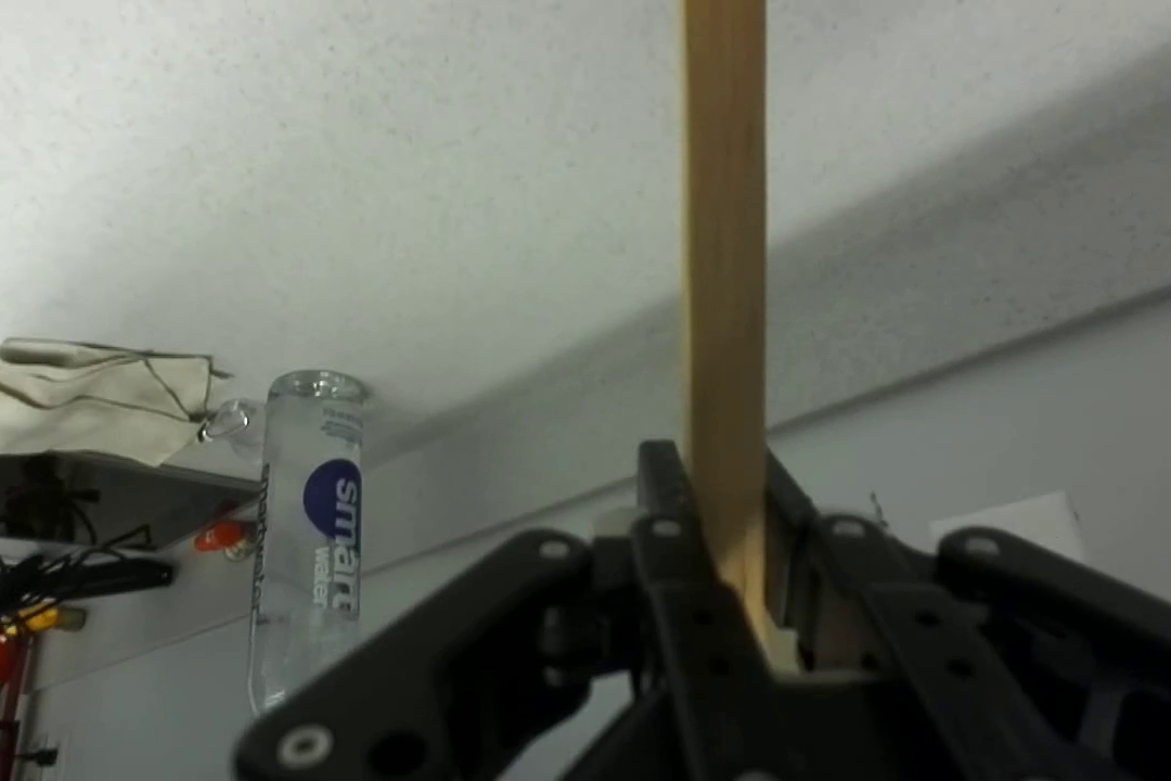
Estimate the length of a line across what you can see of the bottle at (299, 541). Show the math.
Actual span ≈ 7.0 cm
Edges: (258, 540), (361, 544)
Span in pixels = sqrt((361 - 258)^2 + (544 - 540)^2) = 103 px
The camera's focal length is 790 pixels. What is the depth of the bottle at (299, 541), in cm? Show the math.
Depth = focal length * actual span / span in pixels = 790 * 7.0 / 103 = 53.7 cm
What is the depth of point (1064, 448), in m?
0.404
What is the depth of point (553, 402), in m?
0.640
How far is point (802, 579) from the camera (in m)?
0.125
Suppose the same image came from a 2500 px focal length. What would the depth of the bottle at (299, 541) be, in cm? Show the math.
Depth = focal length * actual span / span in pixels = 2500 * 7.0 / 103 = 169.9 cm
